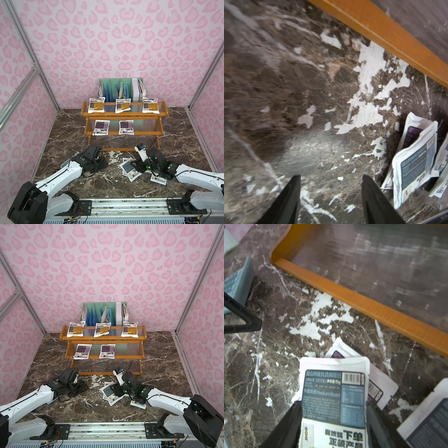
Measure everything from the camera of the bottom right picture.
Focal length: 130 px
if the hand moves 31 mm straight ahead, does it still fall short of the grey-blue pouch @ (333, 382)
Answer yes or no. Yes.
